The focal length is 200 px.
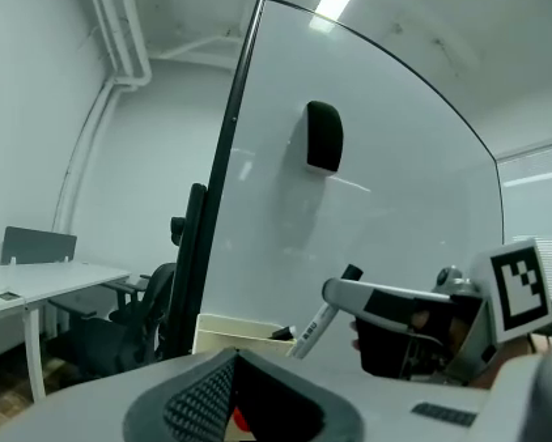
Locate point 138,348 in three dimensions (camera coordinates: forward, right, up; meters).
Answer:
(0.697, -0.669, -0.630)

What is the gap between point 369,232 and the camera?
1.083ft

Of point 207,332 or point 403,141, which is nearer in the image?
point 207,332

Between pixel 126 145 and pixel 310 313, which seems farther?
pixel 126 145

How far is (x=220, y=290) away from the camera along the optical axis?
0.24 meters

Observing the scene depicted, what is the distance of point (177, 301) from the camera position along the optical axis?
209 millimetres

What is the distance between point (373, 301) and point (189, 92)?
8.165ft

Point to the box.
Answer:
(232, 334)

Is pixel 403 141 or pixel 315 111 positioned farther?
pixel 403 141

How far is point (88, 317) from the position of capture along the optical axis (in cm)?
52.2

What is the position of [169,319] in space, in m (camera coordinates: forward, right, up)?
(0.201, -0.130, -0.122)

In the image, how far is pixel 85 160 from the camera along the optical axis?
1400 millimetres

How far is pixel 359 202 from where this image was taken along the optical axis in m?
0.33

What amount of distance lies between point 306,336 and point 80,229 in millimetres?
2248

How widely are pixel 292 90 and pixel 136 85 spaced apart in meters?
2.44

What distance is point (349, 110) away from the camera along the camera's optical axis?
362mm

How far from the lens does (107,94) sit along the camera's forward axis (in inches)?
59.73

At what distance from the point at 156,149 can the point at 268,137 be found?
6.245 ft
